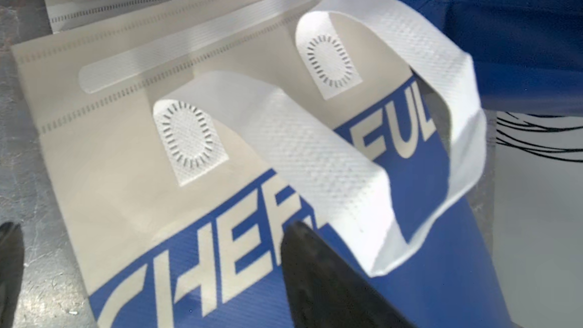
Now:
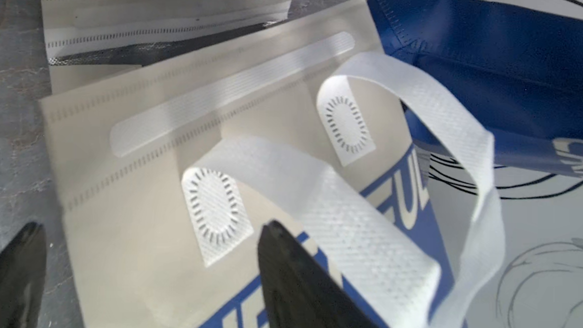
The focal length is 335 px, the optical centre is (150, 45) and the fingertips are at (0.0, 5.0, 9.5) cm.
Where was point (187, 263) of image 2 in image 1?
[161, 183]
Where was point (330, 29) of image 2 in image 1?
out of view
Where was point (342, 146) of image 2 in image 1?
[324, 81]
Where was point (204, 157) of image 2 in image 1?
[171, 92]
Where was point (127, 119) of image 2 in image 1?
[96, 62]
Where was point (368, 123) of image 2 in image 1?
[353, 58]
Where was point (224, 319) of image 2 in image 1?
[199, 230]
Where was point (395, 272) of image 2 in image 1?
[335, 176]
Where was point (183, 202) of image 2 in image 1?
[155, 132]
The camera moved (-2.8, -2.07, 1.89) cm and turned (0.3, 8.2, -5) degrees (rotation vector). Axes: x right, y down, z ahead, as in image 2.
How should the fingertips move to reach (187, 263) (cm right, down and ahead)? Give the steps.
Same point in image 1: (161, 183)
Lens distortion: small
Corrected for the turn = (161, 183) rotated by (-0.3, -8.2, 5) degrees = (101, 185)
Parallax in x = 101 - 187 = -86 px
Pixels from centre = 101 - 150 = -49 px
Depth = (focal length * move right - pixels from centre * move ahead) / parallax = (335 * (-2.8) - (-49) * 1.89) / (-86) = (-938 - (-92.61)) / (-86) = -845.39 / (-86) = 9.8 cm
Right of the camera: about 1.1 cm
Down from the camera: about 6.0 cm
Offset = (right, down, depth) - fingertips = (1.1, 6.0, 9.8) - (0.0, 5.0, 9.5) = (1.1, 1.0, 0.3) cm
Would closing now pinch that exact spot? yes
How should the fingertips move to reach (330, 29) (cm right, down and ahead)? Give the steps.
Same point in image 1: out of view, so can't triangulate
Depth: about 17.6 cm
Right of the camera = (x - centre x) * depth / focal length = (330 - 150) * 17.6 / 335 = 9.5 cm
Down from the camera = (y - centre y) * depth / focal length = (29 - 45) * 17.6 / 335 = -0.8 cm
Offset = (right, down, depth) - fingertips = (9.5, -0.8, 17.6) - (0.0, 5.0, 9.5) = (9.5, -5.8, 8.1) cm
Would closing now pinch that exact spot? no
